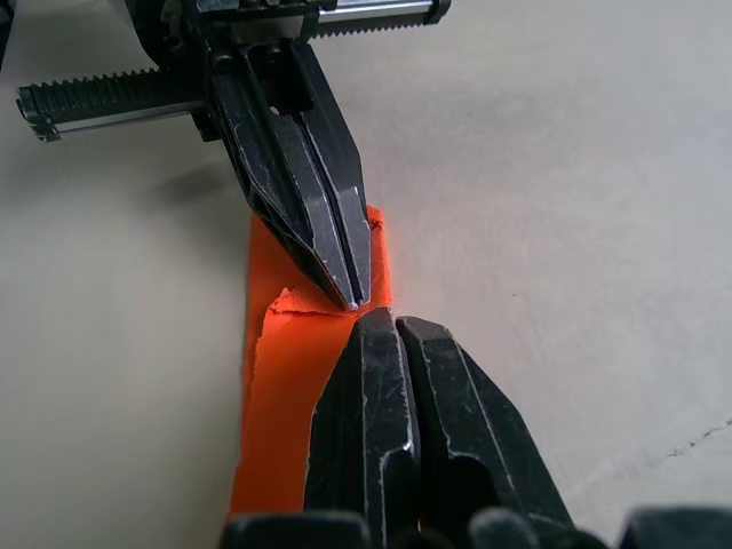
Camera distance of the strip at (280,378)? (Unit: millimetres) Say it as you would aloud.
one hundred sixteen millimetres
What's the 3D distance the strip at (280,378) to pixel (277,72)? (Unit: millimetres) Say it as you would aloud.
eighty-three millimetres
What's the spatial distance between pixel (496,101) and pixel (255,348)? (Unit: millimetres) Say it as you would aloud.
one hundred thirty-one millimetres
